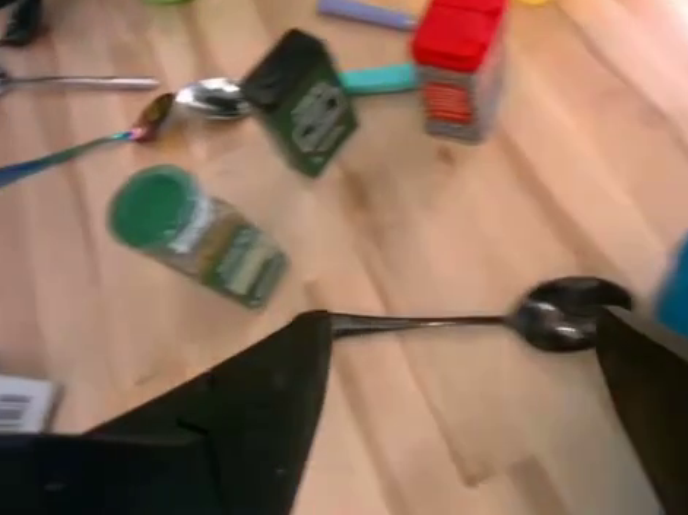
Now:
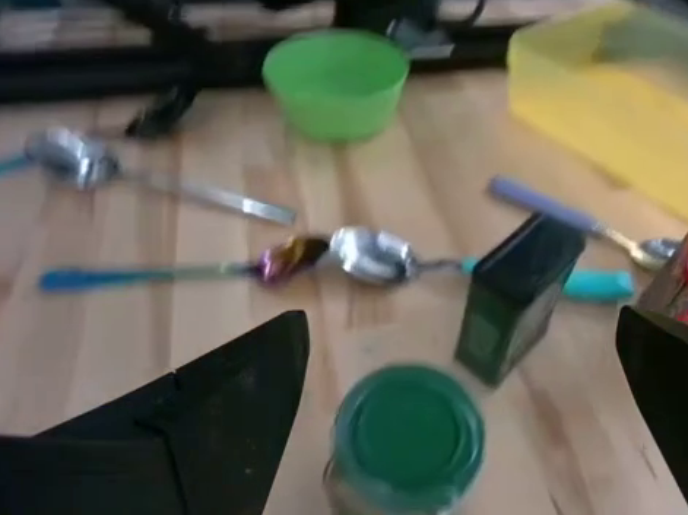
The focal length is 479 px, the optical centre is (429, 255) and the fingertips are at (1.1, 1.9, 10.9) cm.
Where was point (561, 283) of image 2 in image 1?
[333, 84]
